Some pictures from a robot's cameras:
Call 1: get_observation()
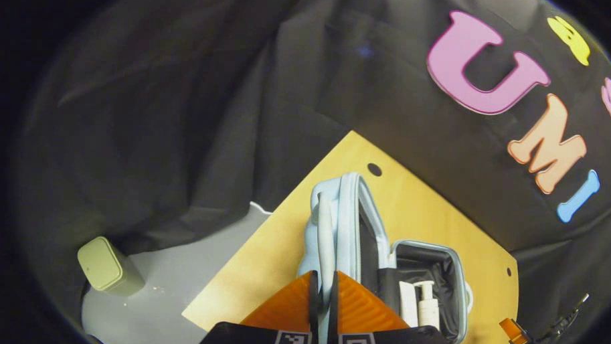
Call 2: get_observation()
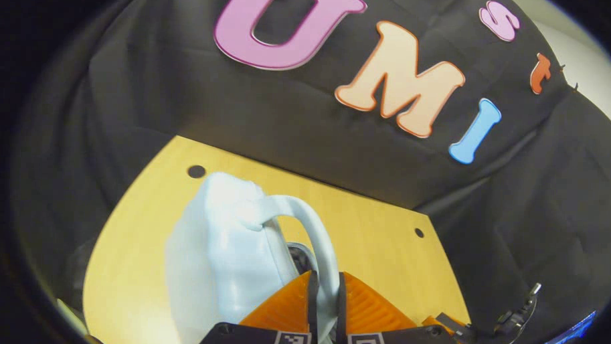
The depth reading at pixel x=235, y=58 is 0.440 metres.
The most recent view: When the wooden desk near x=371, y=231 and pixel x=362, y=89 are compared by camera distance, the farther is the wooden desk near x=371, y=231.
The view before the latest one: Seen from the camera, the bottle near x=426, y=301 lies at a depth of 0.315 metres.
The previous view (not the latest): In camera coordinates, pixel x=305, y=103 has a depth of 0.713 metres.
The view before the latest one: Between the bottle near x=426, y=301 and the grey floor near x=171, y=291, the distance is 0.922 metres.
